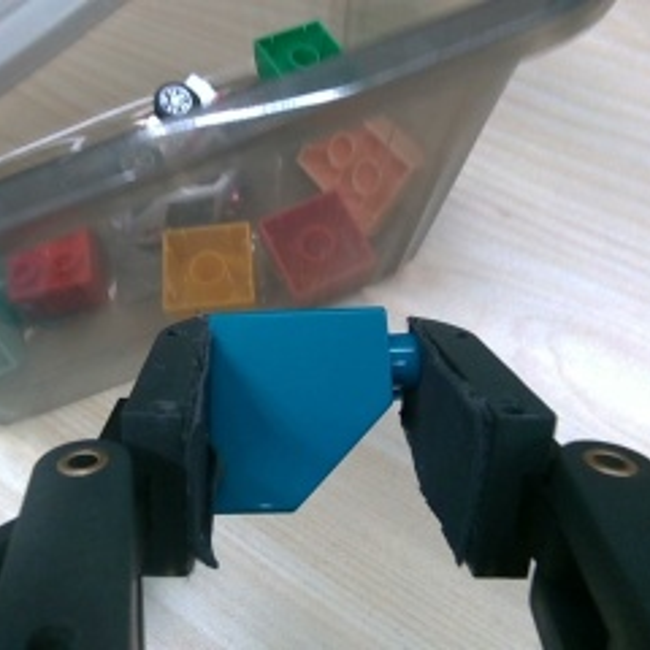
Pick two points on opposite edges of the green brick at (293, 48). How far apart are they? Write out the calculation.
True size: about 3.4 cm
Edges: (254, 61), (332, 37)
Size in the image = sqrt((332 - 254)^2 + (61 - 37)^2) = 82 px
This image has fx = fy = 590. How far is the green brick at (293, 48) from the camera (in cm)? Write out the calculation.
Depth = focal length * true size / size in the image = 590 * 3.4 / 82 = 24.5 cm
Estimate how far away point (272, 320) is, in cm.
9.4
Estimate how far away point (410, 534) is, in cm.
19.3
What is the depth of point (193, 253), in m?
0.151
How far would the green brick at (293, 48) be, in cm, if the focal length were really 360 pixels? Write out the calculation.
Depth = focal length * true size / size in the image = 360 * 3.4 / 82 = 14.9 cm
